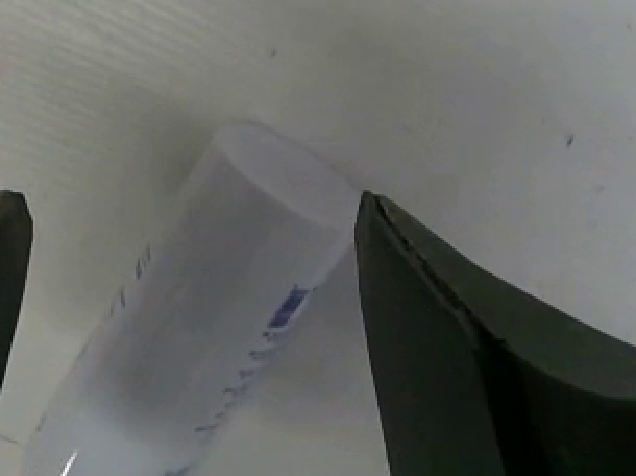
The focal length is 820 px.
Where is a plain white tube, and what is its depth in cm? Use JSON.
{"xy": [184, 337], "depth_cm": 20.2}
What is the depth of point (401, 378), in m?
0.115
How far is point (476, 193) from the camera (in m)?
0.222
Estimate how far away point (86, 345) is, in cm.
22.7
